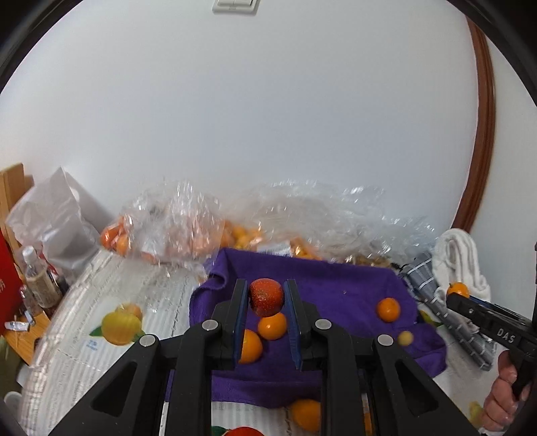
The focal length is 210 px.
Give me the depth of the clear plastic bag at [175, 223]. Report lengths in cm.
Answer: 29.3 centimeters
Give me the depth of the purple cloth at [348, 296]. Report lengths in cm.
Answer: 31.0 centimeters
